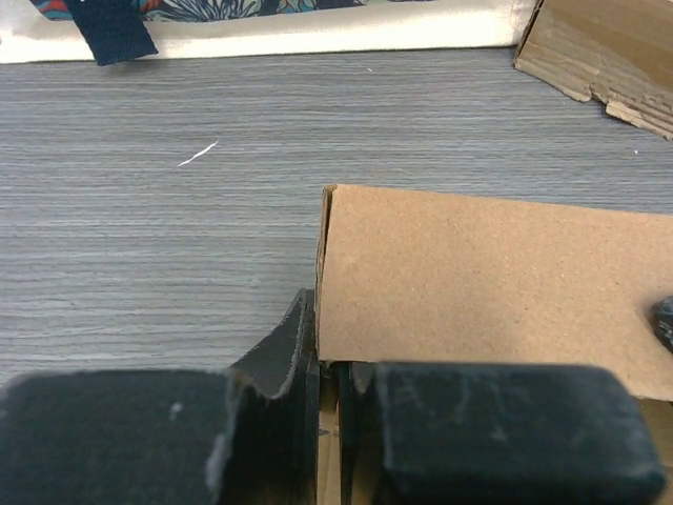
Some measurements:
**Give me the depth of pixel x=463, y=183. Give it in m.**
0.213 m

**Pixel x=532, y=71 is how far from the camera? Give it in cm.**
23.7 cm

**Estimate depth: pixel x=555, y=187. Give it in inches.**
8.2 in

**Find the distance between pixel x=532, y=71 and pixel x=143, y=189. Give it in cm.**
22.9 cm

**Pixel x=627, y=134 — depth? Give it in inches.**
8.7 in

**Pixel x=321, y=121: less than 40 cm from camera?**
yes

